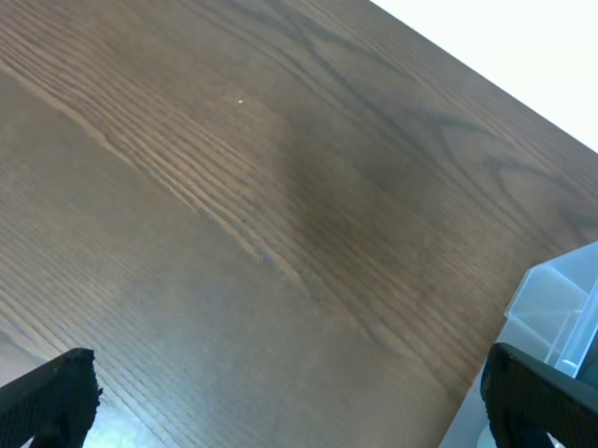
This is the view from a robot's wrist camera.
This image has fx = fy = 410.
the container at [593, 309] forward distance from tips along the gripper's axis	16.2cm
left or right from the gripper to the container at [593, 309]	right
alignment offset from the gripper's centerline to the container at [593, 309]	22.5cm to the right / 10.9cm down
